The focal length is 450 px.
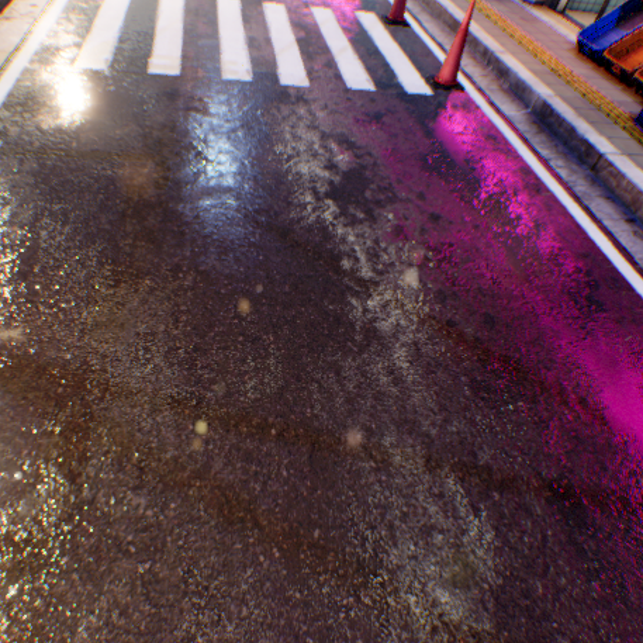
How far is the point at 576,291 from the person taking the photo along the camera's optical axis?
137 inches

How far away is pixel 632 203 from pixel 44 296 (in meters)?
4.88

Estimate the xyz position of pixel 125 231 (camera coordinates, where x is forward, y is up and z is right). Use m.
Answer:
(3.16, 0.62, -1.39)

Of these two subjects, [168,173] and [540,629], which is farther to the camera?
[168,173]

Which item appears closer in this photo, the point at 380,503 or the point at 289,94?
the point at 380,503

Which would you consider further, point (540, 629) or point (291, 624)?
point (540, 629)

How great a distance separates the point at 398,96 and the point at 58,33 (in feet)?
13.5

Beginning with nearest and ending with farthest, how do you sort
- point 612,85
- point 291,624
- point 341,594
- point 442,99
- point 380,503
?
1. point 291,624
2. point 341,594
3. point 380,503
4. point 442,99
5. point 612,85

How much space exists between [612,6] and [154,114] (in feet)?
29.6

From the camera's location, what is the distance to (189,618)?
1.61 m

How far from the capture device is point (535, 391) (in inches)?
107

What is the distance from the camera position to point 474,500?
7.12 feet

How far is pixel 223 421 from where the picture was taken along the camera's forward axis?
224cm

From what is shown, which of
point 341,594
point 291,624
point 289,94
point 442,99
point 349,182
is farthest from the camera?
point 442,99

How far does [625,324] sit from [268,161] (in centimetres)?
309

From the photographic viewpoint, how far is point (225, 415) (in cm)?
226

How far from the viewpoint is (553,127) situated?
5.42 m

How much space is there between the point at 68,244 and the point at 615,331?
377 centimetres

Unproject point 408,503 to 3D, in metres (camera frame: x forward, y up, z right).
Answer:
(2.10, -0.87, 0.41)

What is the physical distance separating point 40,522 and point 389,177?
3.73m

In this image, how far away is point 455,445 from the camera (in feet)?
7.79

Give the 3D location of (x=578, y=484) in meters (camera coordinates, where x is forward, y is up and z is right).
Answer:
(2.33, -0.85, 1.31)

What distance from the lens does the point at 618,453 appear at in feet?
8.25
